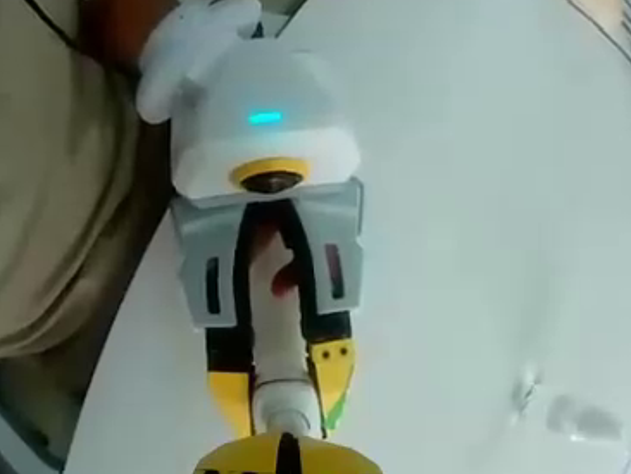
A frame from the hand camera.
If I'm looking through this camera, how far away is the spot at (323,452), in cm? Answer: 8.9
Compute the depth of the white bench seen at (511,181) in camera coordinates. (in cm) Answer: 27.4
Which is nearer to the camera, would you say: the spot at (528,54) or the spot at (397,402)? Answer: spot at (397,402)
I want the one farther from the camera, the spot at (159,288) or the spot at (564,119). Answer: spot at (564,119)
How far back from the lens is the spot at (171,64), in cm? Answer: 10.6
